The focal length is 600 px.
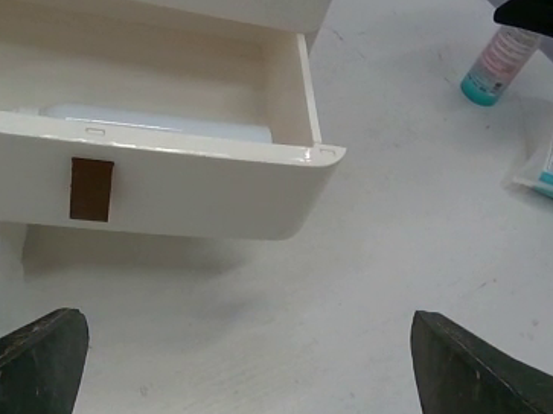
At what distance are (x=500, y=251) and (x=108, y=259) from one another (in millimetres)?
343

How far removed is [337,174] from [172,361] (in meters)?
0.234

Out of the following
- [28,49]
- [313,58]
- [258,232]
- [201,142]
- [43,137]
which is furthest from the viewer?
[313,58]

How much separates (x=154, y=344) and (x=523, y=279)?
0.331 meters

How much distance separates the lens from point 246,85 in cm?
43.6

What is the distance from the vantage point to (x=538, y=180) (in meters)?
0.587

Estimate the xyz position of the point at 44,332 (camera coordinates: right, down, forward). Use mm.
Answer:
(-49, 27, 123)

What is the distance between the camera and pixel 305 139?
0.346m

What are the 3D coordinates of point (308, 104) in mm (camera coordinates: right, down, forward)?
(18, -59, 351)

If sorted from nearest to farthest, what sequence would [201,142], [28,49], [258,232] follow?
[201,142] → [258,232] → [28,49]

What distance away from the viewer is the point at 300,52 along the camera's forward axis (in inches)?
14.79

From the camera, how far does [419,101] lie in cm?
64.0

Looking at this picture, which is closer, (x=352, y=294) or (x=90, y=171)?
(x=90, y=171)

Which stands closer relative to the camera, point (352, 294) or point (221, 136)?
point (221, 136)

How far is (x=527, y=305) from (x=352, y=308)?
16.8cm

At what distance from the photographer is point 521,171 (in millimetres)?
594

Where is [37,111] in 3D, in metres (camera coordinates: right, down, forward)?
(-0.149, -0.059, 0.375)

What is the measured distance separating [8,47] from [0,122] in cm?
13.5

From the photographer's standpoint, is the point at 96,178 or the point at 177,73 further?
the point at 177,73

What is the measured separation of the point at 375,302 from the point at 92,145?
0.265 metres

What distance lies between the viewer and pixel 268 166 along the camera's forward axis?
0.320 meters

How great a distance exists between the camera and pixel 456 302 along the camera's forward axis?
0.491 m

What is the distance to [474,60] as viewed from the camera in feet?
2.370
